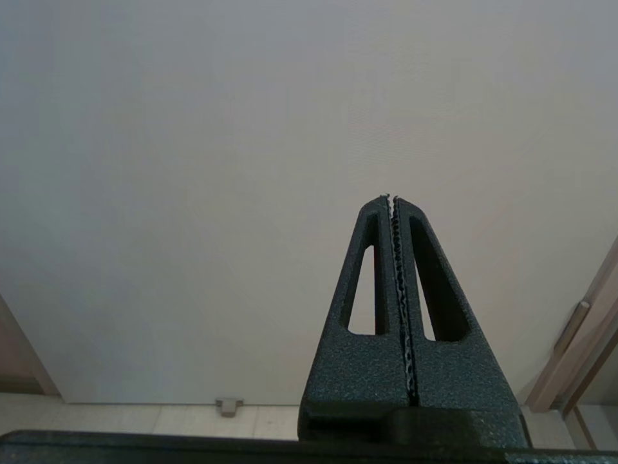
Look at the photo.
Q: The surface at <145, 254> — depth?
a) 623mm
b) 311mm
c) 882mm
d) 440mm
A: a
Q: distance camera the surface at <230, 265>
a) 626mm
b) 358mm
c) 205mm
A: a
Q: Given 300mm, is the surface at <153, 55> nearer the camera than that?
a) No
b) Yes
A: a
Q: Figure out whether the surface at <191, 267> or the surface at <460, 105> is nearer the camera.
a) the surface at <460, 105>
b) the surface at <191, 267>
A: a
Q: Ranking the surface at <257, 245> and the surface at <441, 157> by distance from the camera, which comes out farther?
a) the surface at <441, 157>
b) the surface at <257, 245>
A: b
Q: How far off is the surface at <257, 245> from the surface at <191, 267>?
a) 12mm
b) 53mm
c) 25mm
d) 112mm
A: d
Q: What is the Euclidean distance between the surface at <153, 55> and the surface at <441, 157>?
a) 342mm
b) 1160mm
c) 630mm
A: a
